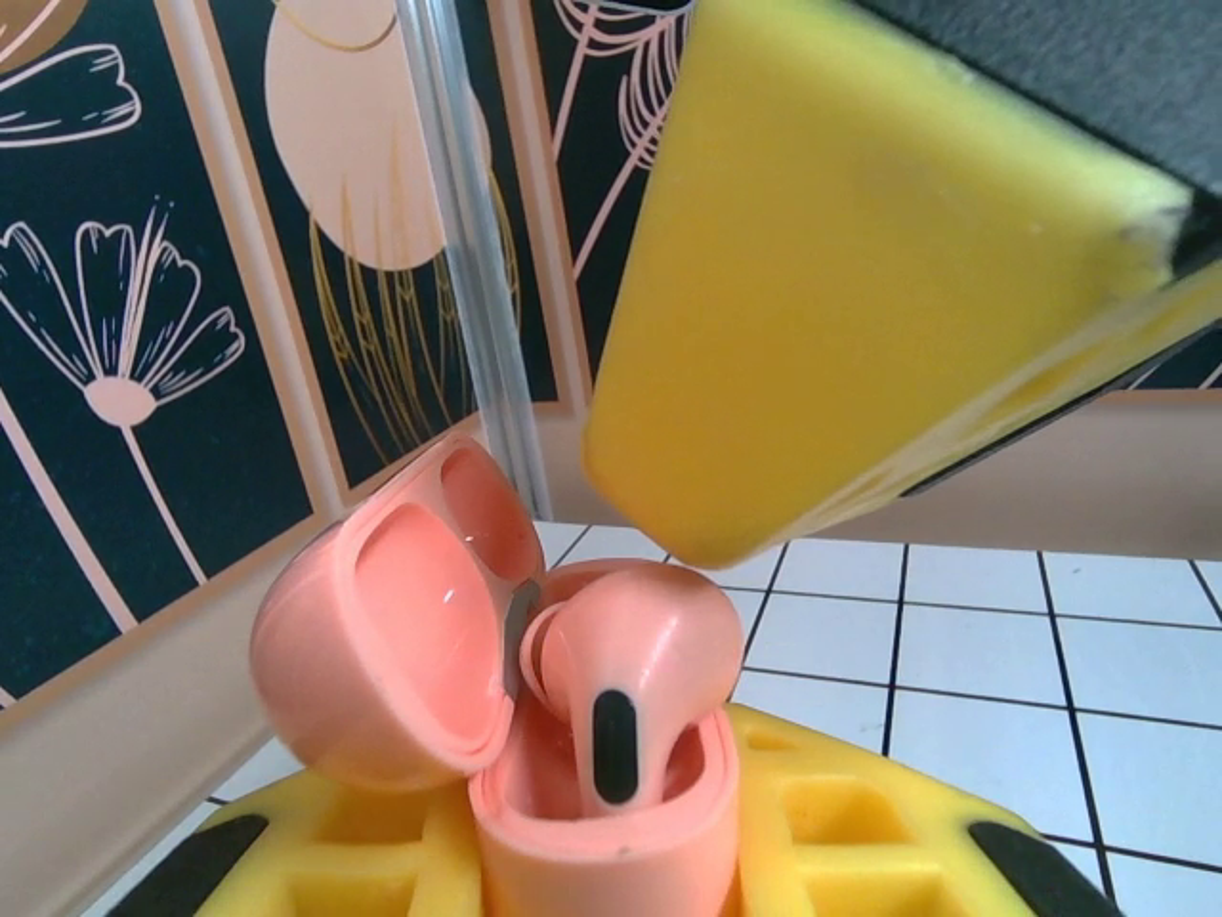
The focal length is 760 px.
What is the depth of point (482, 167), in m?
0.738
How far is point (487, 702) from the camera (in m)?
0.063
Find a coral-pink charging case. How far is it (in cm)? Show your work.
Location: (422, 619)
Opposite edges: (330, 528), (502, 744)
Size in pixels = sqrt((502 - 330)^2 + (744 - 528)^2) = 276 px
Actual size: about 2.2 cm
Depth = focal length * actual size / size in pixels = 760 * 2.2 / 276 = 6.1 cm
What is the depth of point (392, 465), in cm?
68.9
